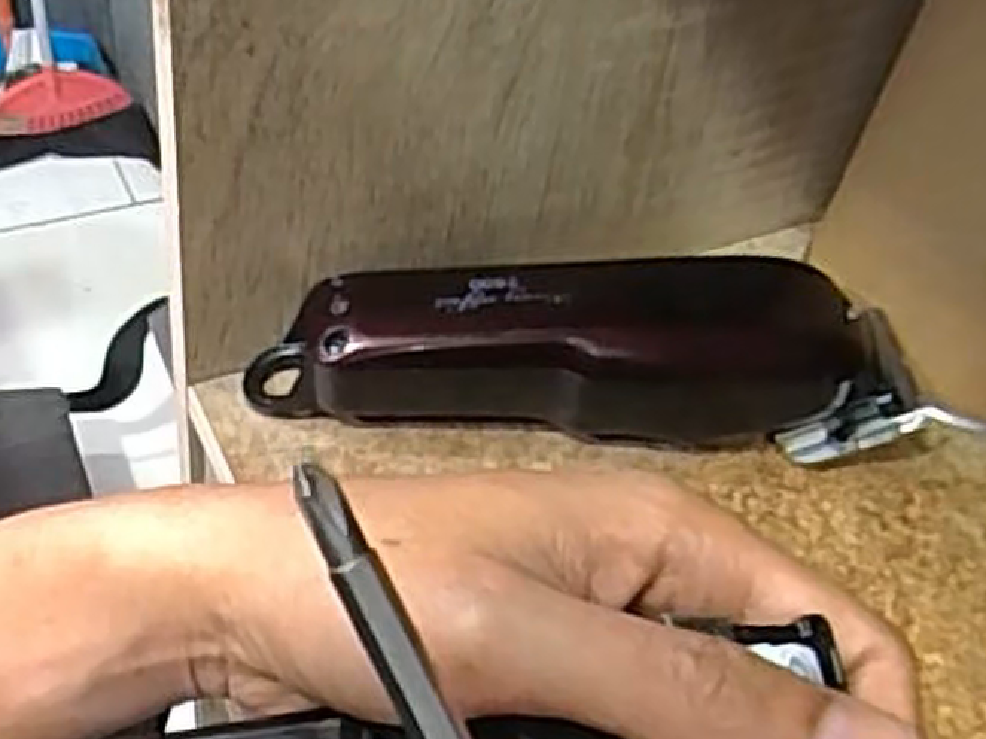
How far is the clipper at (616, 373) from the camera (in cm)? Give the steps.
Endpoints: (261, 351), (911, 411)
True span ≈ 18.1 cm
Span in the image = √((911 − 261)² + (411 − 351)²) = 653 px
Focal length ≈ 1190 px
Distance = focal length × true span / span in the image = 1190 × 18.1 / 653 = 33.0 cm
